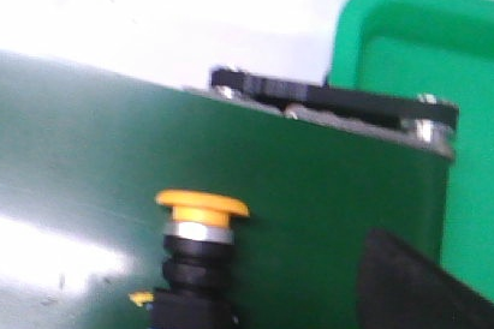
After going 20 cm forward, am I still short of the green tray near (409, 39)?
Yep
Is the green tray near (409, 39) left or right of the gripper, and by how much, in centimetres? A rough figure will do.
right 14
